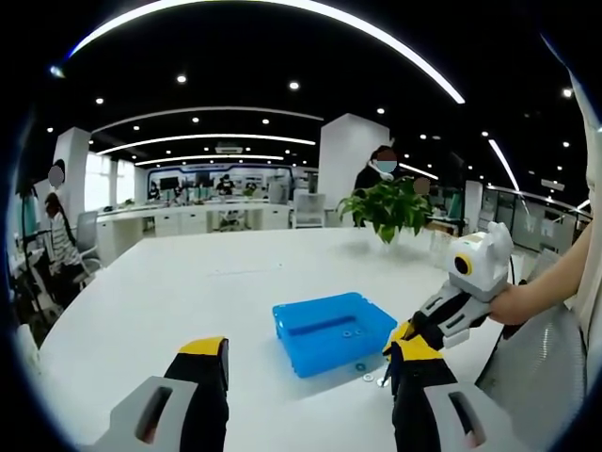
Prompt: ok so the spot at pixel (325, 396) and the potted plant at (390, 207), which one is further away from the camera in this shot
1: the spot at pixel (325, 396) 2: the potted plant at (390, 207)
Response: 2: the potted plant at (390, 207)

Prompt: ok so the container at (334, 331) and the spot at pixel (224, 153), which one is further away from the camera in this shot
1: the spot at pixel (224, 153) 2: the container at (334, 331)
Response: 1: the spot at pixel (224, 153)

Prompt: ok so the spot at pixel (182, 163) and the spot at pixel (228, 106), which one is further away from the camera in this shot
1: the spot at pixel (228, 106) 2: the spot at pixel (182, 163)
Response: 2: the spot at pixel (182, 163)

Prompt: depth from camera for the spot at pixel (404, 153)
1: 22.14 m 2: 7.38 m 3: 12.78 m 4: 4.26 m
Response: 4: 4.26 m

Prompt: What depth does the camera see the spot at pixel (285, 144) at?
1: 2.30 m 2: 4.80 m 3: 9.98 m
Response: 2: 4.80 m

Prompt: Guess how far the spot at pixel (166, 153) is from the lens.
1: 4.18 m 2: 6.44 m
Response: 1: 4.18 m

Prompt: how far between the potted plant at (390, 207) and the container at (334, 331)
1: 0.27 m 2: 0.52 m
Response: 2: 0.52 m

